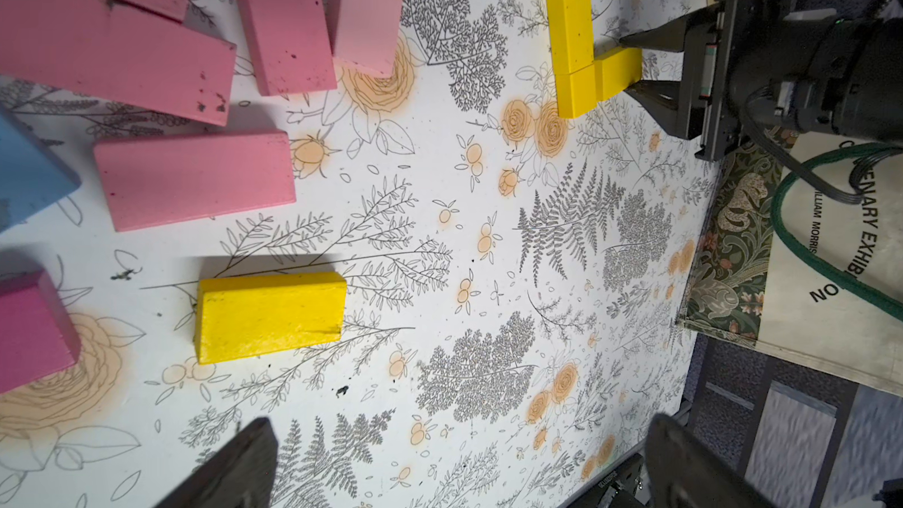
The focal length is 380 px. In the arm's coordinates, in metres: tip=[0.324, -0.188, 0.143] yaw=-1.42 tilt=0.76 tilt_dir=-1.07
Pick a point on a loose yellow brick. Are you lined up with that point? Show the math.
Loose yellow brick: pixel (271, 316)
Spot straight below the gripper: (301, 294)
Gap right in the picture ~ -0.013 m
Gap up in the picture ~ -0.006 m
Picture right, in the arm's axes = (cos(yaw), sin(yaw)) = (cos(-1.42), sin(-1.42)) = (0.150, -0.989)
Picture up, in the arm's axes = (-sin(yaw), cos(yaw)) = (0.989, 0.150)
Move = gap right * picture right + gap up * picture up = -0.013 * (0.150, -0.989) + (-0.006) * (0.989, 0.150) = (-0.008, 0.012) m
Target = tip + move = (0.324, -0.188) + (-0.008, 0.012) = (0.316, -0.176) m
Distance to move = sqrt((-0.008)**2 + 0.012**2) = 0.014 m
Lined up (within 0.02 m)? 0.014 < 0.02, so yes
